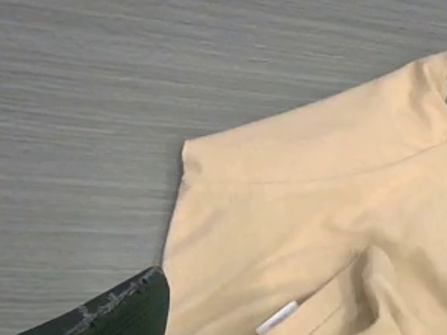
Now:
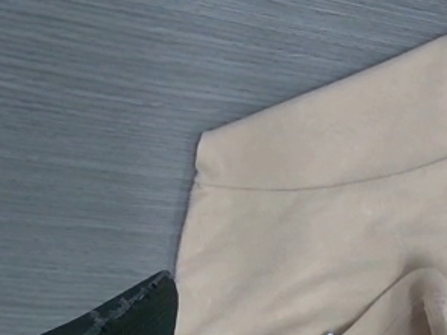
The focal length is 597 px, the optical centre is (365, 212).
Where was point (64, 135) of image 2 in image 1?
[50, 160]
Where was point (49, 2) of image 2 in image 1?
[35, 63]
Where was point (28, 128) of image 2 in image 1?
[19, 155]
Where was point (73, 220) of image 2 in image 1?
[59, 227]
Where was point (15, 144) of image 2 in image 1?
[8, 169]
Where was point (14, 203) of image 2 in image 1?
[7, 216]
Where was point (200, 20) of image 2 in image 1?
[158, 70]
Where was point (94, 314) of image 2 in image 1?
on the gripper
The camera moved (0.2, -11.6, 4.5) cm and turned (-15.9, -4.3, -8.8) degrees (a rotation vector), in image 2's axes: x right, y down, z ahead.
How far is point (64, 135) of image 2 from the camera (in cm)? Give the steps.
Match in image 1: (50, 160)
Lens distortion: small
Without the rotation = (50, 160) rotated by (15.9, 4.3, 8.8) degrees = (109, -58)
Parallax in y = -58 - 135 = -193 px
Pixels from centre = -58 - 212 = -270 px
Depth = (focal length × move down - pixels from centre × move ahead) / parallax = (597 × (-11.6) - (-270) × 4.5) / (-193) = (-6925.2 - (-1215)) / (-193) = -5710.2 / (-193) = 29.6 cm
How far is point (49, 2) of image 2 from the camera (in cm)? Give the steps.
Match in image 1: (35, 63)
Lens distortion: small
Without the rotation = (35, 63) rotated by (15.9, 4.3, 8.8) degrees = (95, -173)
Parallax in y = -173 - 2 = -175 px
Pixels from centre = -173 - 212 = -385 px
Depth = (focal length × move down - pixels from centre × move ahead) / parallax = (597 × (-11.6) - (-385) × 4.5) / (-175) = (-6925.2 - (-1732.5)) / (-175) = -5192.7 / (-175) = 29.7 cm
